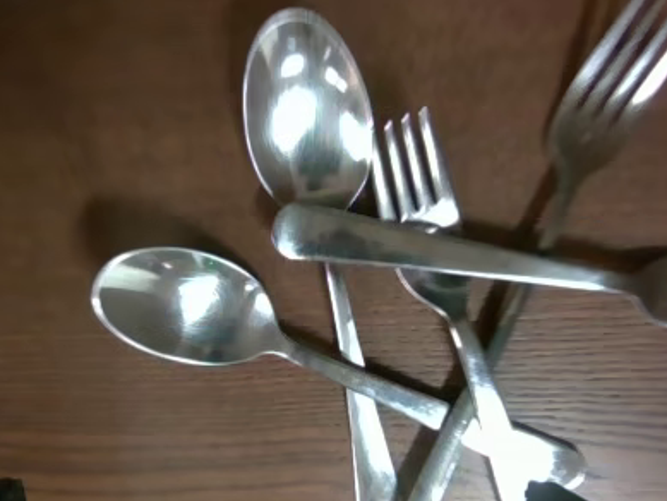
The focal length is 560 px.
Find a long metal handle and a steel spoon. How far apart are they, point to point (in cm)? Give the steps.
Long metal handle: at (390, 393), depth ≈ 21.0 cm
Steel spoon: at (180, 304), depth ≈ 19.7 cm
Difference in the image plane ≈ 8.4 cm
Depth difference = 21.0 − 19.7 = 1.3 cm
Distance = √(difference in the image plane² + depth difference²) = √(8.4² + 1.3²) = 8.5 cm
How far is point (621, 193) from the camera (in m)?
0.189
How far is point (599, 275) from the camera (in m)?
0.193
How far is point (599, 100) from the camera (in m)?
0.183
